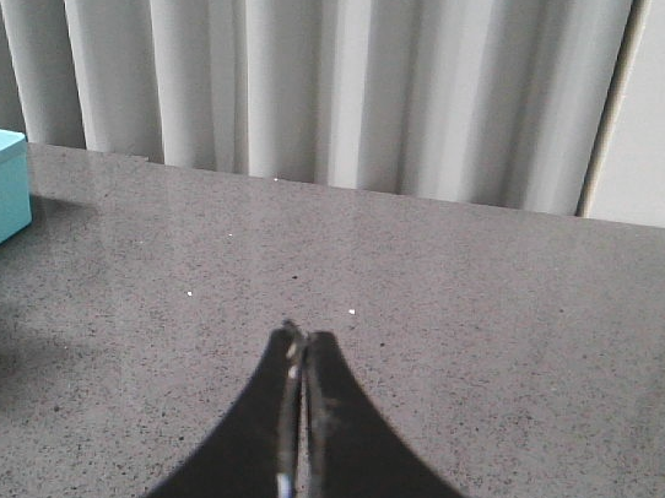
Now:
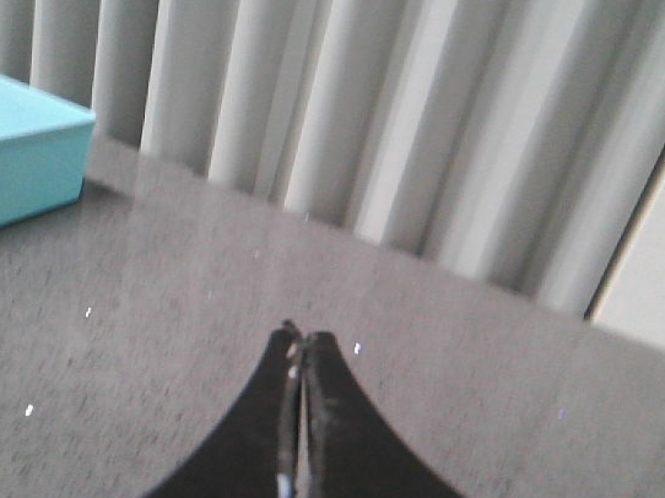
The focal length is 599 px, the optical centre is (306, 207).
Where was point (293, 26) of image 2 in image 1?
out of view
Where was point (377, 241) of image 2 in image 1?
[352, 187]
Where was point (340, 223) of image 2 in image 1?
[312, 178]
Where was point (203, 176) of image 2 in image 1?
[158, 163]
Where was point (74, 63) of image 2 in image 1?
out of view
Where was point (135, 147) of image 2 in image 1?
[81, 150]
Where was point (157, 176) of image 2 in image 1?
[112, 174]
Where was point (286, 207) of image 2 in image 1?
[252, 175]
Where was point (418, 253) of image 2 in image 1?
[397, 188]
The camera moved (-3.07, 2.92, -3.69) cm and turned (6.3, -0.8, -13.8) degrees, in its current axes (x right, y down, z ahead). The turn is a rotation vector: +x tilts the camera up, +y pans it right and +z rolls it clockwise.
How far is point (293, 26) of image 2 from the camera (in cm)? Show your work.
Match in image 1: out of view, so can't triangulate
Depth by eye ≈ 79.0 cm
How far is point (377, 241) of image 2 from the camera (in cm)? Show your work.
Match in image 1: (352, 187)
Lens distortion: small
With the camera's turn undone = (352, 187) rotated by (-6.3, 0.8, 13.8) degrees = (356, 265)
Disparity in y = 265 - 241 = 24 px
Pixels from centre = 265 - 207 = 58 px
Depth = (focal length * move down - pixels from centre * move ahead) / disparity = (599 * 2.92 - 58 * (-3.69)) / 24 = (1749.08 - (-214.02)) / 24 = 1963.1 / 24 = 81.8 cm
